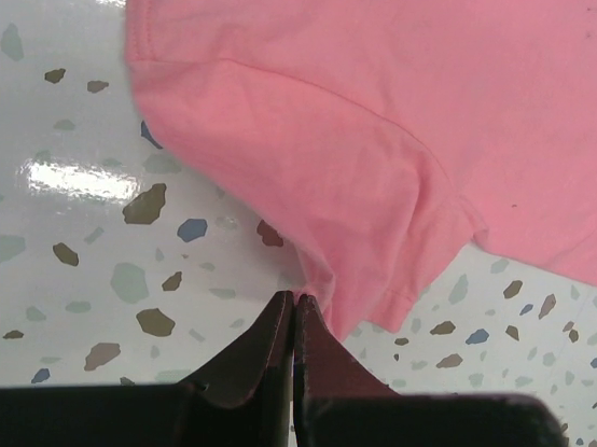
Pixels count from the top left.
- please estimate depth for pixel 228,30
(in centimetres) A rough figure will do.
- Around 19 centimetres
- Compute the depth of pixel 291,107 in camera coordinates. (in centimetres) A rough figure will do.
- Around 21 centimetres
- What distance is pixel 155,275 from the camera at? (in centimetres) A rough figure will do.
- Around 22 centimetres
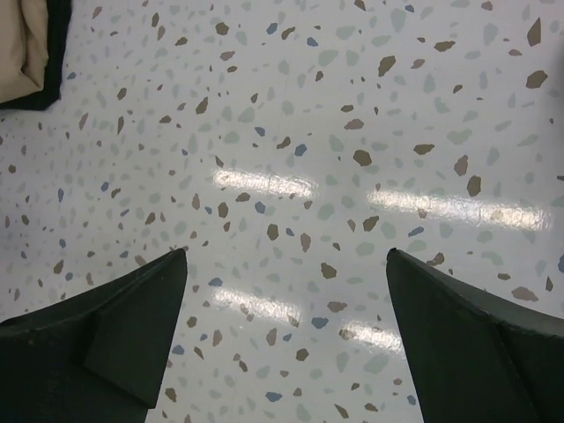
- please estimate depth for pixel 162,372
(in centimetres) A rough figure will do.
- Around 12 centimetres
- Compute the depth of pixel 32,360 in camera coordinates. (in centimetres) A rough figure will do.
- Around 6 centimetres
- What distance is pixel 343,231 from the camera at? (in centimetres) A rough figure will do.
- Around 37 centimetres
